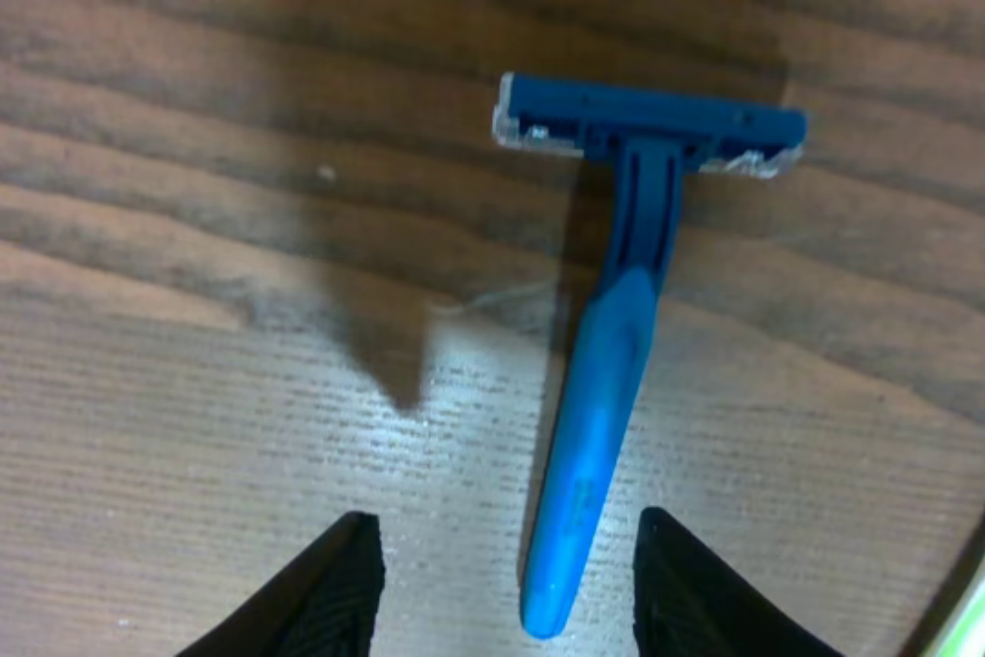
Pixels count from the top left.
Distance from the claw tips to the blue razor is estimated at 6.7 centimeters.
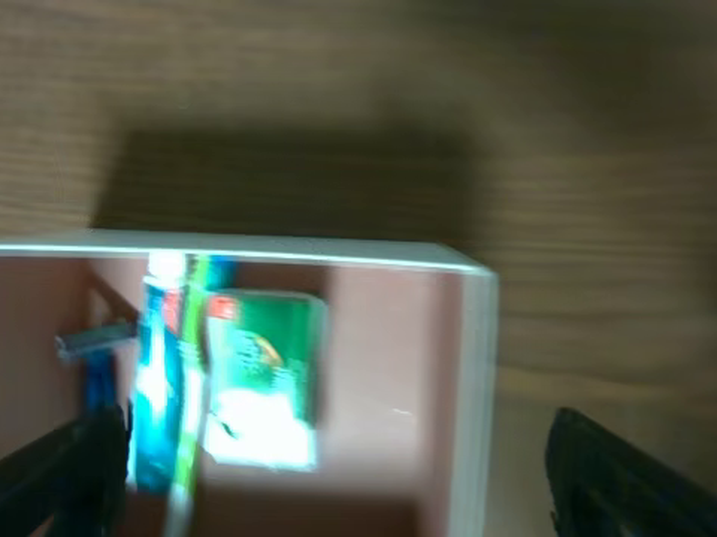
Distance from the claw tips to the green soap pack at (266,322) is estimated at 14.4 centimeters.
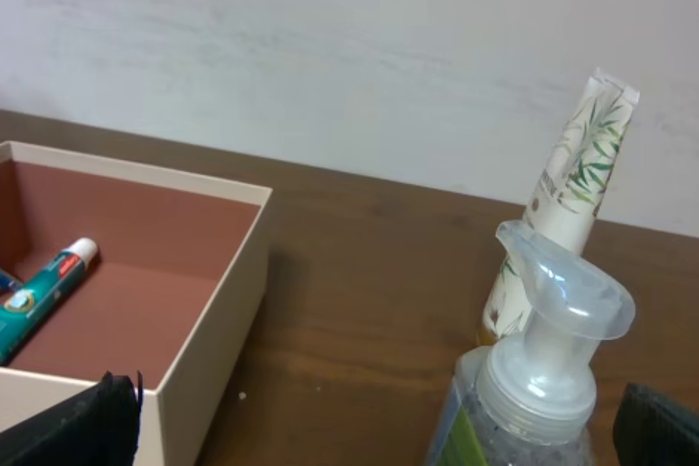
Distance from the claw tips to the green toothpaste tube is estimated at 29.3 centimeters.
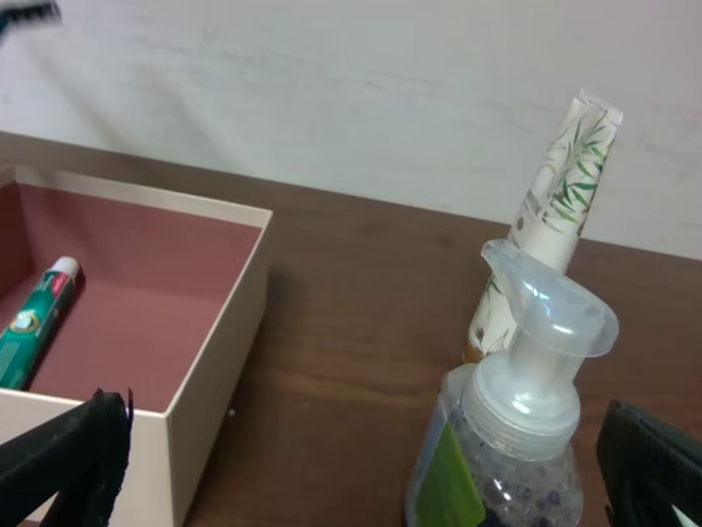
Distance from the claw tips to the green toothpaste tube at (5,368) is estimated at 27.9 centimeters.
